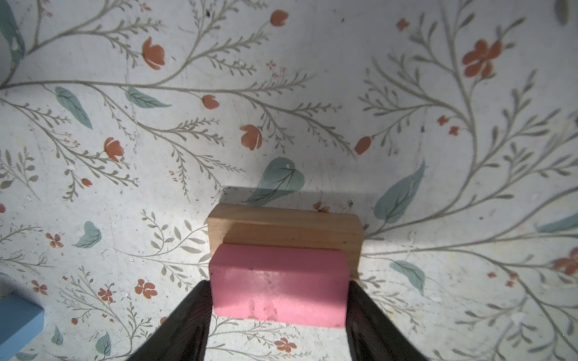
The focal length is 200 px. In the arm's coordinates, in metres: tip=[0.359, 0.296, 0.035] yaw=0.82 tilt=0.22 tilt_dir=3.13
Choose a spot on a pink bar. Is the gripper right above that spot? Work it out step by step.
Pink bar: pixel (278, 281)
Going straight down, the gripper lands at: (276, 291)
Gap right in the picture ≈ 0.001 m
Gap up in the picture ≈ 0.011 m
Picture right, in the arm's axes = (cos(yaw), sin(yaw)) = (cos(0.82), sin(0.82)) = (0.682, 0.731)
Picture up, in the arm's axes = (-sin(yaw), cos(yaw)) = (-0.731, 0.682)
Move = gap right · picture right + gap up · picture up = 0.001 · (0.682, 0.731) + 0.011 · (-0.731, 0.682) = (-0.007, 0.008) m
Goal = tip + move = (0.359, 0.296) + (-0.007, 0.008) = (0.352, 0.304) m
Distance to move = √((-0.007)² + 0.008²) = 0.011 m
Lined up (within 0.02 m)? 0.011 < 0.02, so yes
